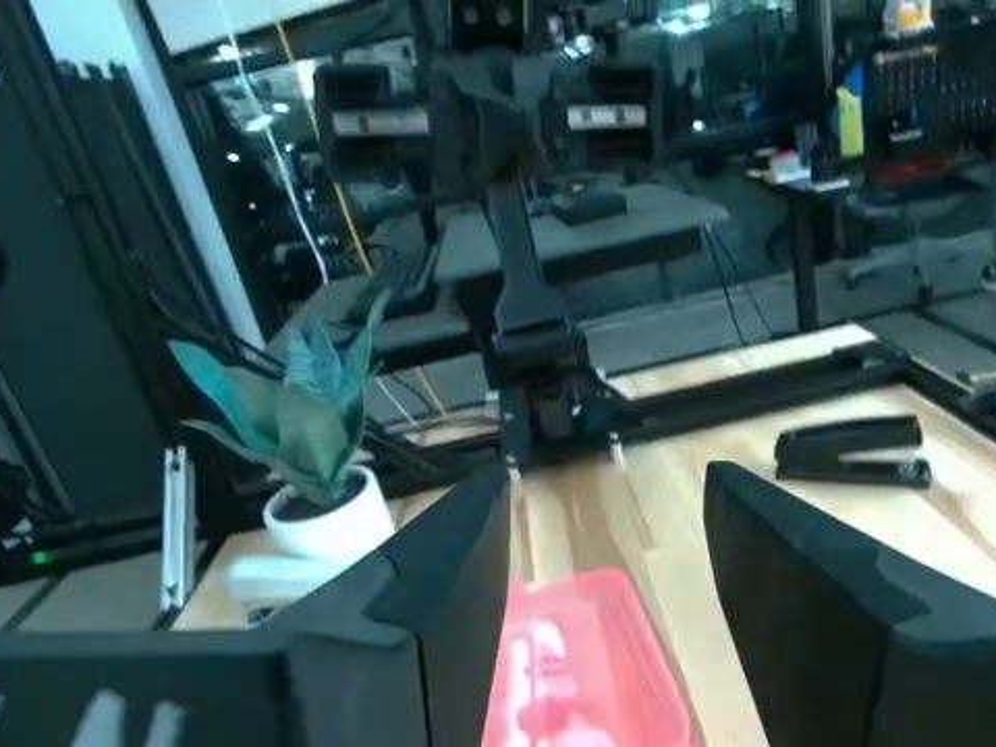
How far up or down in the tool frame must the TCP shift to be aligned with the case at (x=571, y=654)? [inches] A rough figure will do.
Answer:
down: 11
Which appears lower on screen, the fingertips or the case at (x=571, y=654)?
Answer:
the case at (x=571, y=654)
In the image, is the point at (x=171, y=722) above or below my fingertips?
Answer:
below
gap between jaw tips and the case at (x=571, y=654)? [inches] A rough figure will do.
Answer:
15
